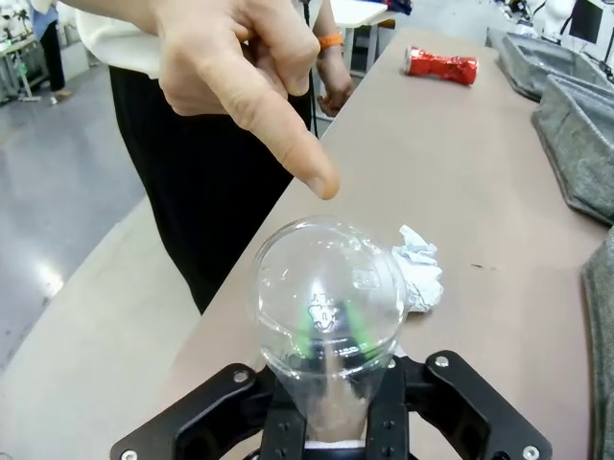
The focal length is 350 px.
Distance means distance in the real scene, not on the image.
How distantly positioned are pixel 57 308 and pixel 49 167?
125.7 centimetres

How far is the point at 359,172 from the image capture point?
32.3cm

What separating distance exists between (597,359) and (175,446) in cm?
26.6

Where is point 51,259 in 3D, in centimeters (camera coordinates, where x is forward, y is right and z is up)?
(130.3, -121.3, -11.2)

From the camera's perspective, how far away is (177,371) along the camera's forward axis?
0.183 metres

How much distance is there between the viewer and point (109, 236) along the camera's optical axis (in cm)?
141.2

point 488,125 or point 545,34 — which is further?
point 545,34

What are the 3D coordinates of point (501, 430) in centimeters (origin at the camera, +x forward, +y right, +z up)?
(6.9, 4.8, -5.0)

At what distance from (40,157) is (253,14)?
8.641 feet

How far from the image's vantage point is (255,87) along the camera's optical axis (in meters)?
0.142

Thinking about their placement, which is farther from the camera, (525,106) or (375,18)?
(375,18)

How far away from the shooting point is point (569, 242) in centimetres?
26.8

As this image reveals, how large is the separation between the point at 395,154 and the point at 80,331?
49.89 inches

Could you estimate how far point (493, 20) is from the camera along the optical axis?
2.531 m

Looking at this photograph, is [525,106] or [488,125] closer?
[488,125]

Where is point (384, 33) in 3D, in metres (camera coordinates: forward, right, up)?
(3.076, 0.747, 2.060)

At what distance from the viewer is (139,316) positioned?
3.709 ft

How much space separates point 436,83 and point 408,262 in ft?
1.407

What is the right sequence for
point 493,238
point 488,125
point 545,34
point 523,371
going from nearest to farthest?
1. point 523,371
2. point 493,238
3. point 488,125
4. point 545,34

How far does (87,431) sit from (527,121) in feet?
4.483

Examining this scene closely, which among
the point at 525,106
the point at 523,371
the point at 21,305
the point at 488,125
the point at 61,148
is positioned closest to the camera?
the point at 523,371

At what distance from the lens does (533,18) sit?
136.6cm

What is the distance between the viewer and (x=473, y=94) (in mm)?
502
